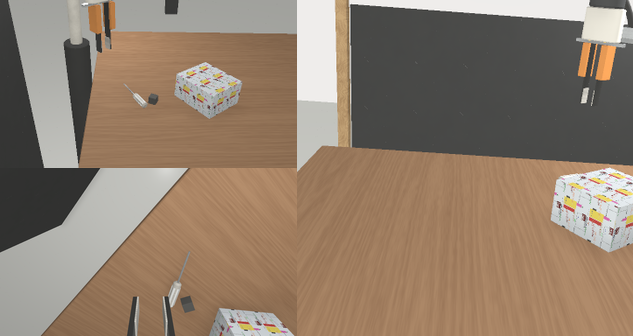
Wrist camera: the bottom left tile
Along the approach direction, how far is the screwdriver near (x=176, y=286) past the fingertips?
About 12.4 centimeters
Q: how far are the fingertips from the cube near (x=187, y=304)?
About 17.2 centimeters
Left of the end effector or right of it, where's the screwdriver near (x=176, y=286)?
Right
